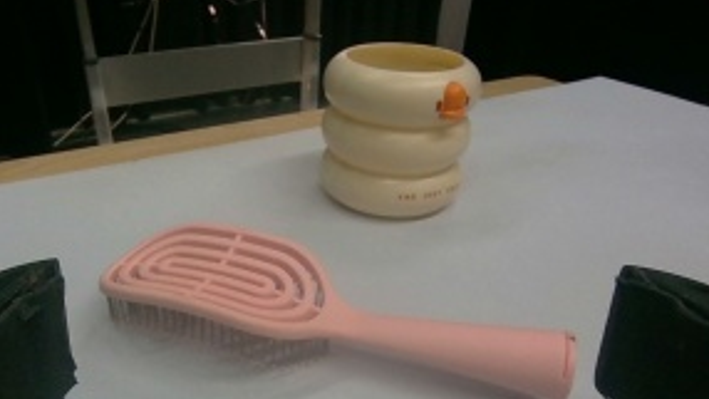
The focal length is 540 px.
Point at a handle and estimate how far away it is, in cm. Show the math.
Position in the image: (516, 358)
Endpoints: (344, 309), (574, 370)
Apparent size = √((574 - 344)² + (370 - 309)²) = 238 px
Physical size ≈ 9.9 cm
Depth = focal length · physical size / apparent size = 540 · 9.9 / 238 = 22.5 cm
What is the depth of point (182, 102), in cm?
218.5
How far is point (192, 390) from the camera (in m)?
0.245
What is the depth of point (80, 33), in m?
1.547
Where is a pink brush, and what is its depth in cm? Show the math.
Position in the image: (221, 283)
Endpoints: (121, 258), (571, 379)
Apparent size = √((571 - 121)² + (379 - 258)²) = 466 px
Physical size ≈ 21.4 cm
Depth = focal length · physical size / apparent size = 540 · 21.4 / 466 = 24.8 cm
